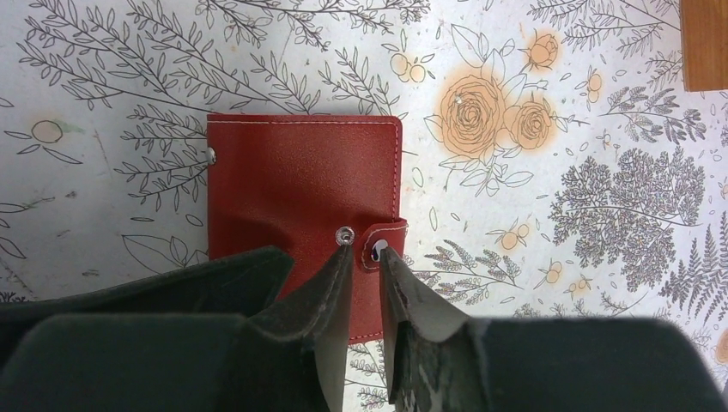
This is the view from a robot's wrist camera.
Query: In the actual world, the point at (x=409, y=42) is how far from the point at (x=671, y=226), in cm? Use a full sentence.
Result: The distance separating the point at (x=409, y=42) and the point at (x=671, y=226) is roughly 25.0 centimeters.
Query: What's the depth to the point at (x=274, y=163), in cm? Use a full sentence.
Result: In camera coordinates, the point at (x=274, y=163) has a depth of 14.7 centimeters.
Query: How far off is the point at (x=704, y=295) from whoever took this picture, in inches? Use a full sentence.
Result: The point at (x=704, y=295) has a depth from the camera of 12.3 inches.
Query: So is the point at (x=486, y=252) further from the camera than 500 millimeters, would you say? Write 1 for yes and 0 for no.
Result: 0
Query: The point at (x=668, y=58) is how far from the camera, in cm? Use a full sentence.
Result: Measured from the camera, the point at (x=668, y=58) is 23.8 centimeters away.
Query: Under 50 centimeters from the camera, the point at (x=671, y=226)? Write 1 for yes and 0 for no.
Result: 1
